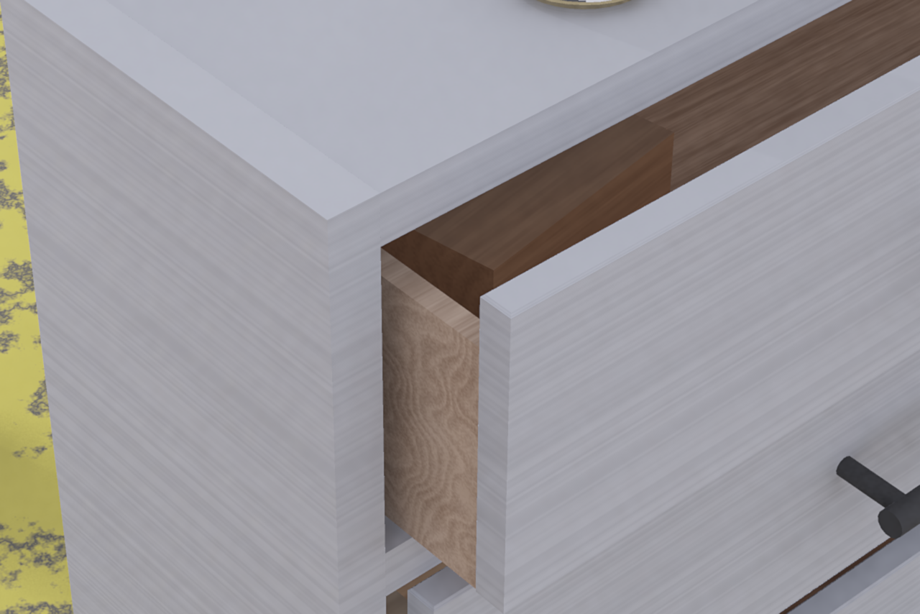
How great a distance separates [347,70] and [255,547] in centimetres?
15.4

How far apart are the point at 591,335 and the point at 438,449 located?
62 millimetres

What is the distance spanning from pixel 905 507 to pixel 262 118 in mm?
294

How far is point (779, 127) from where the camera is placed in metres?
0.94

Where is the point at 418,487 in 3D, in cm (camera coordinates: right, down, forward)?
(-1.2, 5.2, 77.0)

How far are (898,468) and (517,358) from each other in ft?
0.95

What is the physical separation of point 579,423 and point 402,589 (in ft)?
0.75

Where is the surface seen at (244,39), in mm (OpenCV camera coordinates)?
(-61, -76, 753)

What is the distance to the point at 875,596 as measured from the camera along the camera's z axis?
3.246 ft

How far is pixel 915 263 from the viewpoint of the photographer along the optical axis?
2.695ft

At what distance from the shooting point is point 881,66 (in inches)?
38.37

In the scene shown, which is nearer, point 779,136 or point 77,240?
point 779,136

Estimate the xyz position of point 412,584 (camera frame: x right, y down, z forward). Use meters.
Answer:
(-0.017, 0.099, 0.951)

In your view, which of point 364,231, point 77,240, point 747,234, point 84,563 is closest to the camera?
point 364,231

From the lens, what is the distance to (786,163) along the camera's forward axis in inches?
29.29

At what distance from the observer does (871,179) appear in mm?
779

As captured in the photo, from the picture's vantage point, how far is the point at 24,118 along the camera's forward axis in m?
0.80

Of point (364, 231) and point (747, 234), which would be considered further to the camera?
point (747, 234)

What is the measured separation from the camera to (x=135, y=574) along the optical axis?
2.898ft

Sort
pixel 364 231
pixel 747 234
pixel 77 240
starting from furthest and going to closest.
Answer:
1. pixel 77 240
2. pixel 747 234
3. pixel 364 231

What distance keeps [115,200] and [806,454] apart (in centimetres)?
26.2

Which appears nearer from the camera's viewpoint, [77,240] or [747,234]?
[747,234]

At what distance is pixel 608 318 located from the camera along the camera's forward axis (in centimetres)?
72.1
